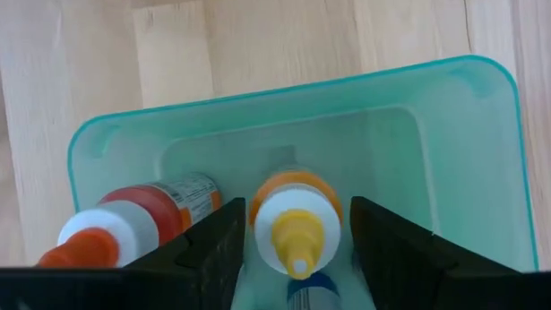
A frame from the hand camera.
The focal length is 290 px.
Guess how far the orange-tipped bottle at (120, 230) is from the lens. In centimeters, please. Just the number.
8.4

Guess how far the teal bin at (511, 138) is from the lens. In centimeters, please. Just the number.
17.0

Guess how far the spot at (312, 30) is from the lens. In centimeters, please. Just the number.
17.5

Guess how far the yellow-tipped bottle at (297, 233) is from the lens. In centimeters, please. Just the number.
7.7

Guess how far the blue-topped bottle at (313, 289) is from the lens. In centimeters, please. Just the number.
15.6

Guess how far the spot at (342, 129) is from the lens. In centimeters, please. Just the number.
17.4

